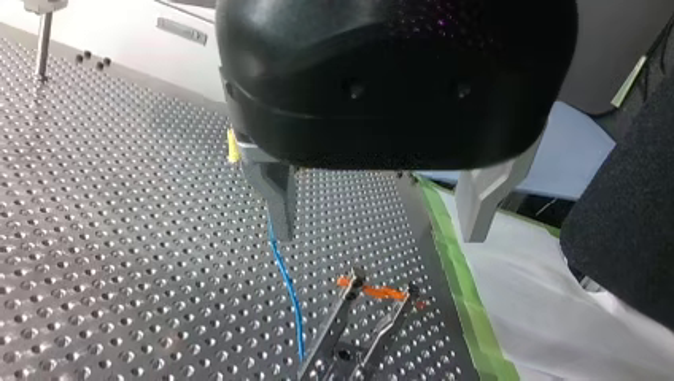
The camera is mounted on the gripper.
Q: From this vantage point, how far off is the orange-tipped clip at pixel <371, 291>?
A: 0.202 metres
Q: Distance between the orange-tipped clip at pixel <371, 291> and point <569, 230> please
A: 0.761 metres
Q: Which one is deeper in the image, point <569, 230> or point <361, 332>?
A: point <569, 230>
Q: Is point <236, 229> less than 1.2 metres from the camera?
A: yes
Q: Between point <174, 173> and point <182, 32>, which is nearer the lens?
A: point <174, 173>
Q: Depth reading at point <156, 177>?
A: 0.524 metres
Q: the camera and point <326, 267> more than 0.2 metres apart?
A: yes
